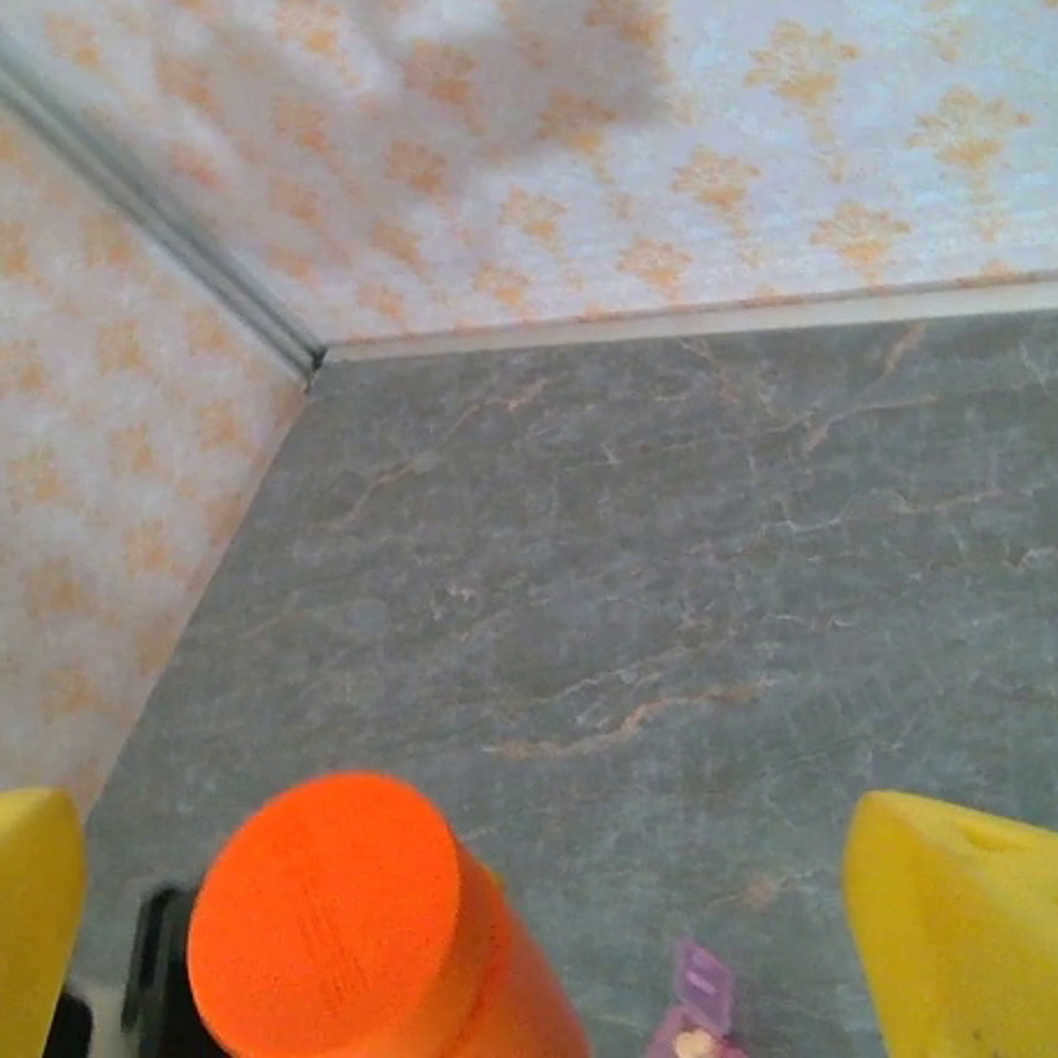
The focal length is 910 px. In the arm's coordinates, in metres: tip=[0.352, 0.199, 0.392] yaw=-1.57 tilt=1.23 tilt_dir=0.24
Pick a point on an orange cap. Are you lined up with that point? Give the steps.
Orange cap: at (347, 924)
Where the gripper would land if lowered vertically: below the picture
Error right in the picture ≈ -0.053 m
Error up in the picture ≈ 0.009 m
Picture right, in the arm's axes = (cos(yaw), sin(yaw)) = (cos(-1.57), sin(-1.57)) = (0.001, -1.000)
Picture up, in the arm's axes = (-sin(yaw), cos(yaw)) = (1.000, 0.001)
Move = error right · picture right + error up · picture up = -0.053 · (0.001, -1.000) + 0.009 · (1.000, 0.001) = (0.009, 0.053) m
Goal = tip + move = (0.352, 0.199) + (0.009, 0.053) = (0.361, 0.252) m
Length of the move = √(0.009² + 0.053²) = 0.054 m
Lined up (within 0.02 m)? 0.054 ≥ 0.02, so no
